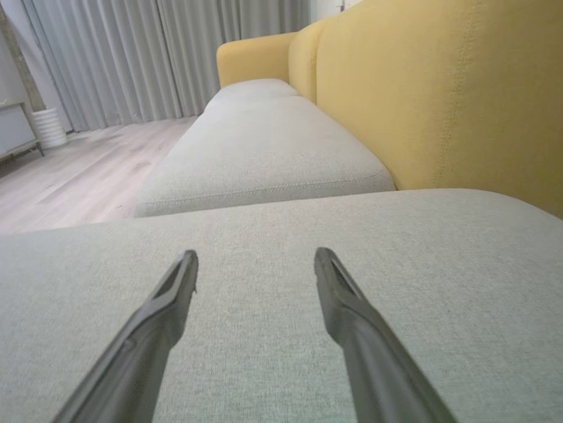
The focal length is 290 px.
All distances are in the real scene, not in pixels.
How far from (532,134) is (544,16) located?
6.58 inches

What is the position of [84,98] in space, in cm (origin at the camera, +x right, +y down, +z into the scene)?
(-235.6, -136.1, 330.6)

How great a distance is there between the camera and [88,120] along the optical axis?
3.42 m

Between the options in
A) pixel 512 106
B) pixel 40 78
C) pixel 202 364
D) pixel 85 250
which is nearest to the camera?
pixel 202 364

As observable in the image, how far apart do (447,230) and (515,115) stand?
0.29m

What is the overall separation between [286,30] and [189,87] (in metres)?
1.25

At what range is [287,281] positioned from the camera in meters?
0.26

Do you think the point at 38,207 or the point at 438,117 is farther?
the point at 38,207

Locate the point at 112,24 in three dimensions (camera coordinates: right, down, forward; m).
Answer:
(-1.822, -2.031, 3.058)

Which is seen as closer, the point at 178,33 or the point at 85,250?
the point at 85,250

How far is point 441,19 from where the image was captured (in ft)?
1.56

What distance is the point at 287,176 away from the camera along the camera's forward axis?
586 mm

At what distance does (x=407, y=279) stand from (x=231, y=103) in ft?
4.21

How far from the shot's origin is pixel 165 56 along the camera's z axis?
128.86 inches

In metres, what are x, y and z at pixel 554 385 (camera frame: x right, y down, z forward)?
(0.165, 0.104, 0.173)

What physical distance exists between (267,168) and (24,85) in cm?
340.0

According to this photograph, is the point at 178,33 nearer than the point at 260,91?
No

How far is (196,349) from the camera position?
0.645ft

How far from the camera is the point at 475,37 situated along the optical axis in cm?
44.2

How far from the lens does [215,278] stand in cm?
26.2

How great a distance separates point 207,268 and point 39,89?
3924mm

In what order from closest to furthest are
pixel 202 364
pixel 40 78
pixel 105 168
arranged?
pixel 202 364
pixel 105 168
pixel 40 78

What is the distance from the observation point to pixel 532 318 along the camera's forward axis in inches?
8.59
